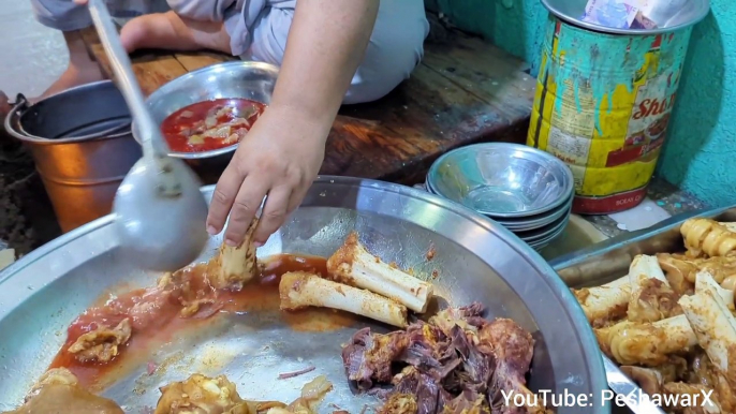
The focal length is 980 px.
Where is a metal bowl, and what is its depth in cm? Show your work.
Location: (502, 179)
Opposite edges: (428, 173), (572, 186)
Span in the image = sqrt((572 - 428)^2 + (186 - 173)^2) = 145 px
Real span: about 21.1 cm
Distance from the camera = focal length * real span / span in the image = 980 * 21.1 / 145 = 142.6 cm
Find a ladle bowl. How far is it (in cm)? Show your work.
Location: (160, 219)
Opposite edges: (140, 160), (177, 268)
Span in the image = sqrt((177 - 140)^2 + (268 - 160)^2) = 114 px
Real span: about 13.4 cm
Distance from the camera = focal length * real span / span in the image = 980 * 13.4 / 114 = 115.2 cm
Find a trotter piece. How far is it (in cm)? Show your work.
Location: (337, 298)
Opposite edges: (279, 284), (406, 314)
Span in the image = sqrt((406 - 279)^2 + (314 - 284)^2) = 130 px
Real span: about 15.6 cm
Distance from the camera = focal length * real span / span in the image = 980 * 15.6 / 130 = 117.6 cm
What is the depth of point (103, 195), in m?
1.49
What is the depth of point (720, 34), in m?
1.38
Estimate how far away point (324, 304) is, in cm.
118.8
